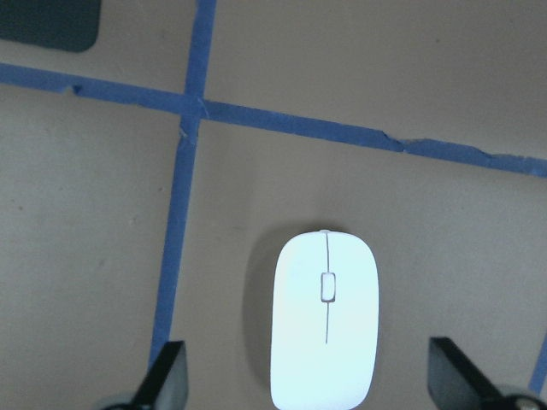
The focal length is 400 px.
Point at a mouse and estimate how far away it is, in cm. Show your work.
Position in the image: (326, 282)
Edges: (272, 319), (378, 319)
Apparent span = 378 - 272 = 106 px
Physical span ~ 5.7 cm
Depth = focal length * physical span / apparent span = 400 * 5.7 / 106 = 21.5 cm
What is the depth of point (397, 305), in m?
0.24
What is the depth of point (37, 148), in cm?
20.4
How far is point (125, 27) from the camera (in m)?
0.20
